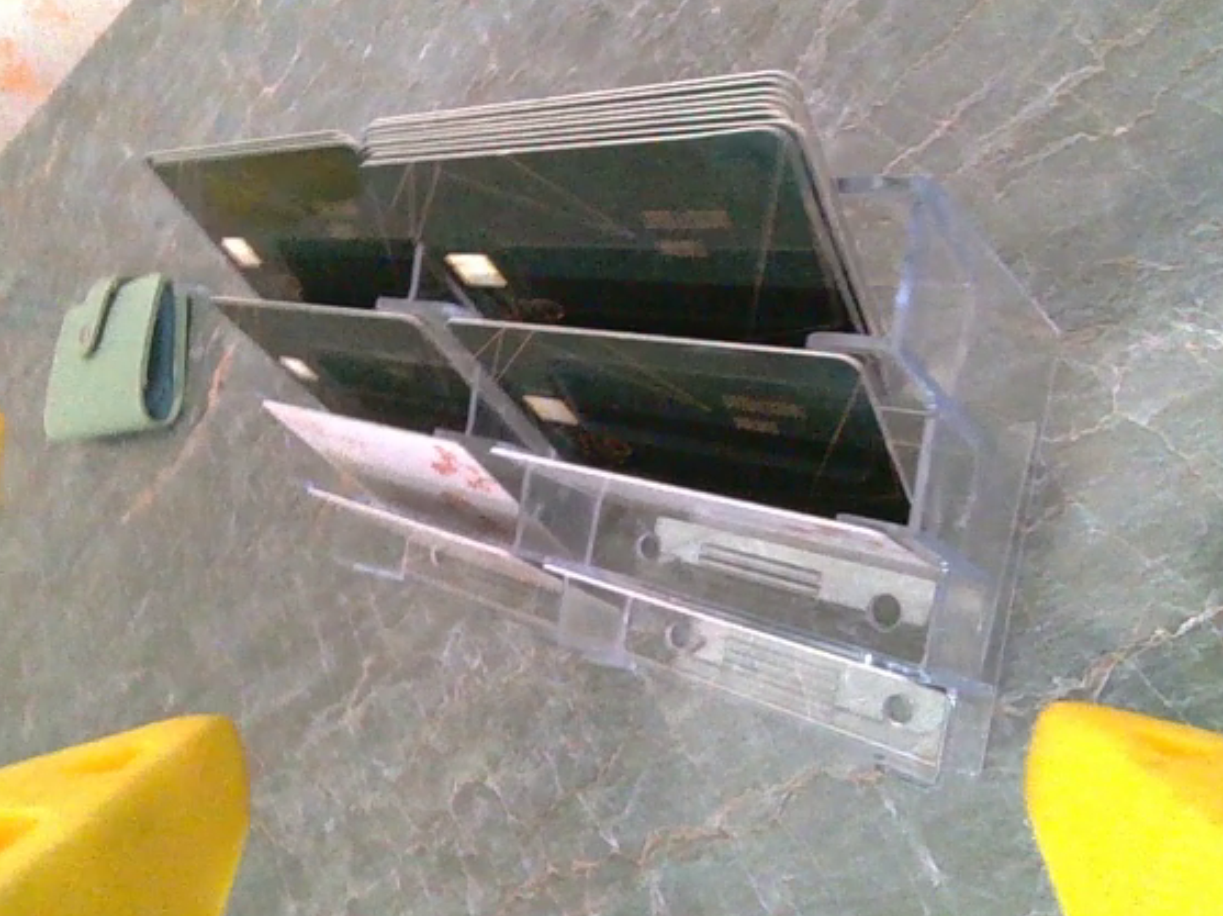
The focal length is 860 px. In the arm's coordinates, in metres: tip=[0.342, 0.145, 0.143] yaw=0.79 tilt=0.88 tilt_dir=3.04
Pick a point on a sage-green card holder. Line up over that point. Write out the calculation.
Sage-green card holder: pixel (124, 341)
Where the gripper would land: (971, 663)
Offset right in the picture ≈ -0.378 m
Offset up in the picture ≈ 0.134 m
Picture right, in the arm's axes = (cos(yaw), sin(yaw)) = (cos(0.79), sin(0.79)) = (0.704, 0.710)
Picture up, in the arm's axes = (-sin(yaw), cos(yaw)) = (-0.710, 0.704)
Move = offset right × picture right + offset up × picture up = -0.378 × (0.704, 0.710) + 0.134 × (-0.710, 0.704) = (-0.361, -0.174) m
New position = tip + move = (0.342, 0.145) + (-0.361, -0.174) = (-0.019, -0.029) m
Distance to move = √((-0.361)² + (-0.174)²) = 0.401 m
Lined up before the move (within 0.02 m)? 0.401 ≥ 0.02, so no
